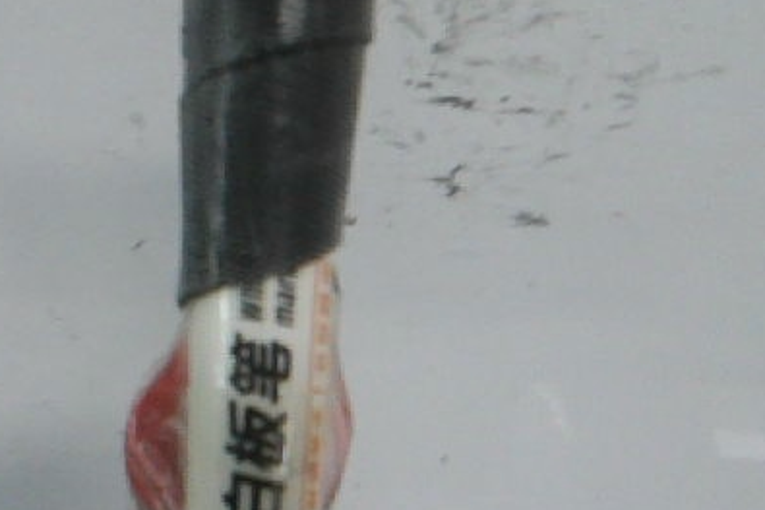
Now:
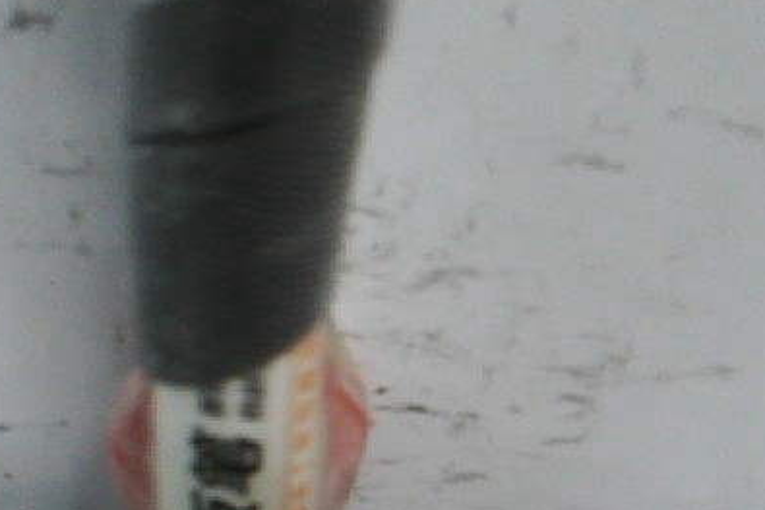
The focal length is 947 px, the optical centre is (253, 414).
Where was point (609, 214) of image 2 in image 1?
out of view
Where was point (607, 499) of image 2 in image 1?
[645, 169]
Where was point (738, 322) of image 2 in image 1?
[722, 40]
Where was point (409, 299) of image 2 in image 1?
[516, 39]
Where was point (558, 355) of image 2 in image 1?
[610, 70]
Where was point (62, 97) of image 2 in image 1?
out of view
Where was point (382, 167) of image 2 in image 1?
out of view
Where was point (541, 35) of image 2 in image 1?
out of view
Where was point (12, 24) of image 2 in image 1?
out of view
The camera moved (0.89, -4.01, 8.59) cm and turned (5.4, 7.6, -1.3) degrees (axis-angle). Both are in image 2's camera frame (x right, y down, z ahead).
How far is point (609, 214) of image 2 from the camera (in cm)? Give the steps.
Match in image 1: out of view, so can't triangulate
Depth by eye ≈ 10.3 cm
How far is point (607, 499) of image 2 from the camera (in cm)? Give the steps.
Match in image 1: (645, 169)
Lens distortion: small
Corrected for the turn = (645, 169) rotated by (-5.4, -7.6, 1.3) degrees = (503, 278)
Shift in y = 278 − 499 = -221 px
Pixels from centre = 278 − 414 = -136 px
Depth = (focal length × move down − pixels from centre × move ahead) / shift = (947 × (-4.01) − (-136) × 8.59) / (-221) = (-3797.47 − (-1168.24)) / (-221) = -2629.23 / (-221) = 11.9 cm
